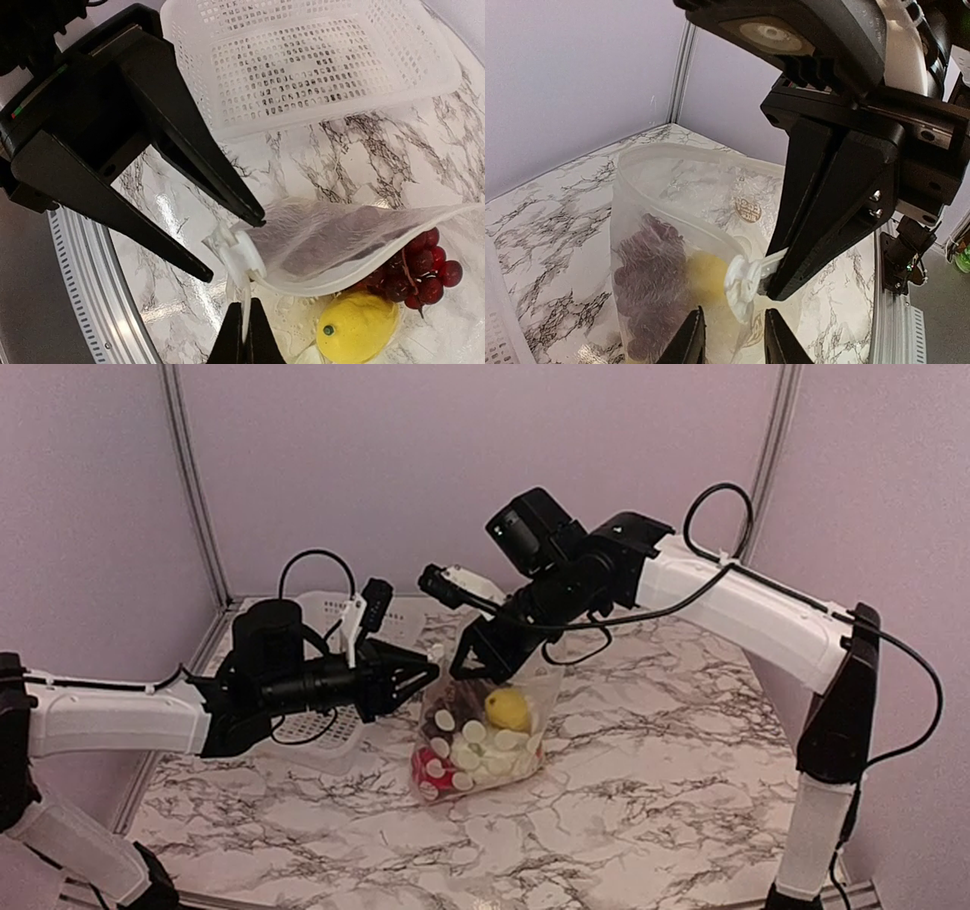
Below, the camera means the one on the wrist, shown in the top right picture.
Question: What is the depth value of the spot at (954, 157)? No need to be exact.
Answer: 74mm

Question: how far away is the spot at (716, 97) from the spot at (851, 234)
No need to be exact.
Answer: 725mm

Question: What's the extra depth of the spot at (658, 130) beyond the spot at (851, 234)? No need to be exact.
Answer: 634mm

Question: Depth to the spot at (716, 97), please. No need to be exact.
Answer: 768mm

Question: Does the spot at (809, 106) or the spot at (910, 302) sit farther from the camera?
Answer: The spot at (910, 302)

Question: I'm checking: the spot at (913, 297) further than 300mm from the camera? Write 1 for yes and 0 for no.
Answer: 1

